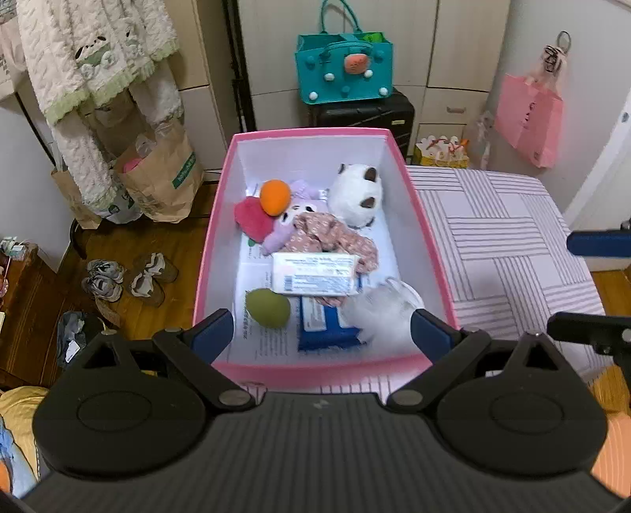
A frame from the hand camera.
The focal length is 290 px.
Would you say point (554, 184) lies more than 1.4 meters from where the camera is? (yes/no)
No
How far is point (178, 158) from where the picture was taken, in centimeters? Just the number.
99.7
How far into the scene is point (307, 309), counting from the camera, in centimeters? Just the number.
31.0
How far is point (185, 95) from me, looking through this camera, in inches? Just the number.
40.0
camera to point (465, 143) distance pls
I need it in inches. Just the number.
46.5
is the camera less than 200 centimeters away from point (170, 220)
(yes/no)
Yes
